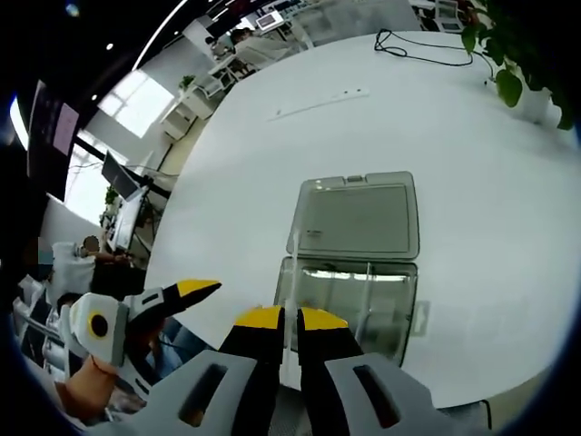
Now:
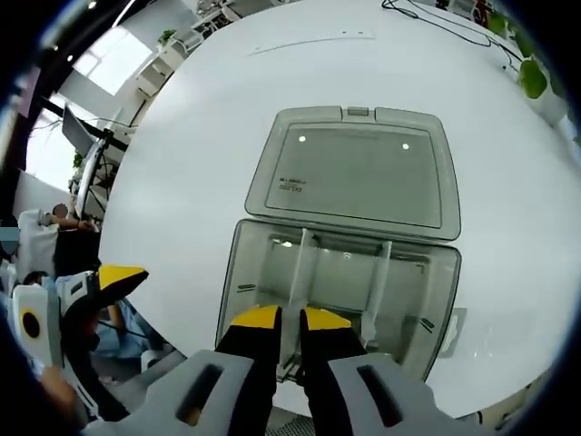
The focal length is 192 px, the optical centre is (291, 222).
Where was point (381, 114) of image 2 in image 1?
[370, 178]
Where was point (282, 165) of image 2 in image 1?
[308, 220]
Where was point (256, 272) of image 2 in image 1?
[294, 290]
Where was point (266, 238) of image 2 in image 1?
[300, 269]
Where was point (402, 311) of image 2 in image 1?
[392, 309]
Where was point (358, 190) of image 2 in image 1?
[355, 233]
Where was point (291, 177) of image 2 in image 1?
[314, 229]
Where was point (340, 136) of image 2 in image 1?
[344, 197]
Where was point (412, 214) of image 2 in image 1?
[389, 245]
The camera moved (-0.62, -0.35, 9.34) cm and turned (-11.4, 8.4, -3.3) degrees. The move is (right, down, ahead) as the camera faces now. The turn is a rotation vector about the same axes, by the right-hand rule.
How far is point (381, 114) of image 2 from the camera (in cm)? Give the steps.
In image 1: (370, 178)
Lens distortion: too large to triangulate
Depth ≈ 14.0 cm
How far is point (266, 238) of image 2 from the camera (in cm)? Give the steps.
In image 1: (300, 269)
Lens distortion: small
Without the rotation = (300, 269) rotated by (11.4, -8.4, 3.3) degrees = (270, 230)
Disparity in y = 230 - 238 = -8 px, too small to triangulate
Depth ≈ 17.4 cm
